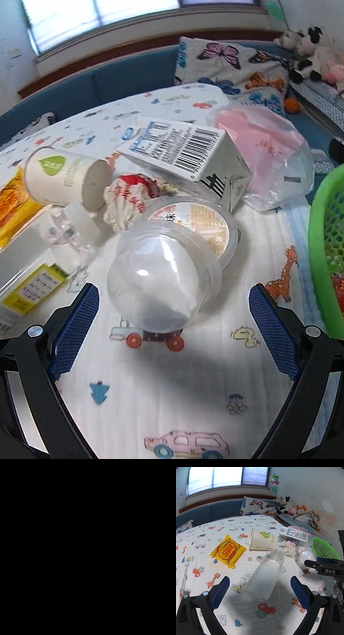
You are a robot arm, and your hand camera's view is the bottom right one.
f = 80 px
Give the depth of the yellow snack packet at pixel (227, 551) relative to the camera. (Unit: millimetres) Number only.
214
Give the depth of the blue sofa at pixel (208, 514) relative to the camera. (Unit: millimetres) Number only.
911
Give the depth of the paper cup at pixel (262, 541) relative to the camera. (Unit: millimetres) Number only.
234
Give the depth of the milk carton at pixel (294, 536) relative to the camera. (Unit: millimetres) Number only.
259
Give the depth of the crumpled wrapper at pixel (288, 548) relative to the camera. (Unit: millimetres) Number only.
248
